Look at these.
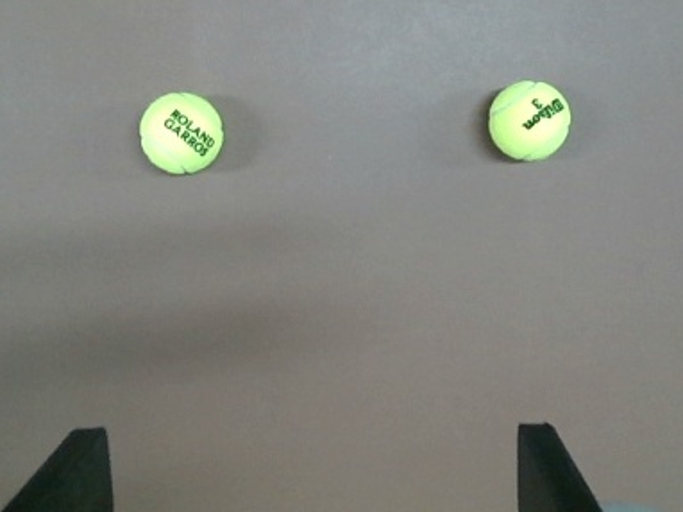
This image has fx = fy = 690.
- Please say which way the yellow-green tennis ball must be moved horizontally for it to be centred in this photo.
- right
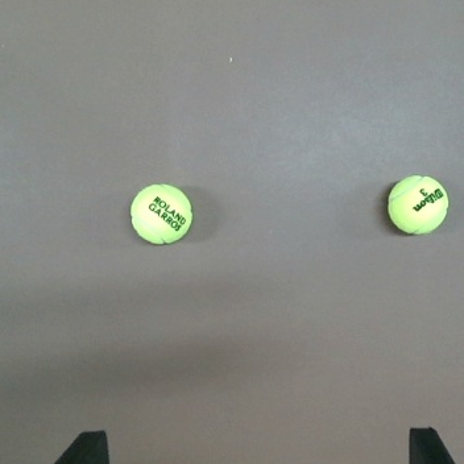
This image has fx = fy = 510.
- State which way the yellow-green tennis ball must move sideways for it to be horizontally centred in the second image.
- right
